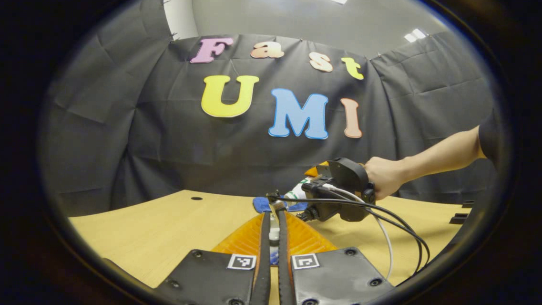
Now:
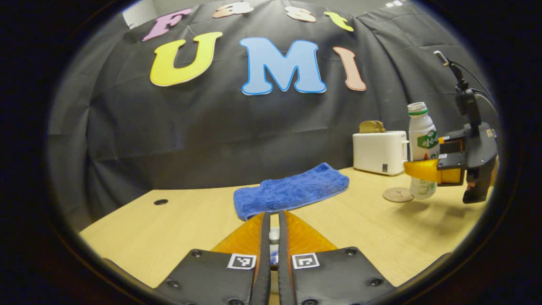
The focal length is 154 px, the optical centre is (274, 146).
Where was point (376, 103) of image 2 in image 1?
[368, 147]
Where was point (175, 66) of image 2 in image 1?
[222, 101]
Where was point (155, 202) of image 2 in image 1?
[191, 198]
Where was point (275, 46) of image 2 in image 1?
[296, 98]
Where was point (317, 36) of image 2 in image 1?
[329, 87]
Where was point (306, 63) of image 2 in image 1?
[316, 115]
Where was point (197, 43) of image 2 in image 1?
[239, 83]
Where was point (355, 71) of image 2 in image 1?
[355, 120]
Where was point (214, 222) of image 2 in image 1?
[240, 213]
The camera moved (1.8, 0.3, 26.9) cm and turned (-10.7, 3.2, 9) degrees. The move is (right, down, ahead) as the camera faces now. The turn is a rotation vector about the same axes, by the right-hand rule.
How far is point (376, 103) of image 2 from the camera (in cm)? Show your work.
Match in image 1: (368, 147)
Lens distortion: too large to triangulate
Estimated depth: about 66.8 cm
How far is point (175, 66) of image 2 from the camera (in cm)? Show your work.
Match in image 1: (222, 101)
Lens distortion: too large to triangulate
Estimated depth: about 46.9 cm
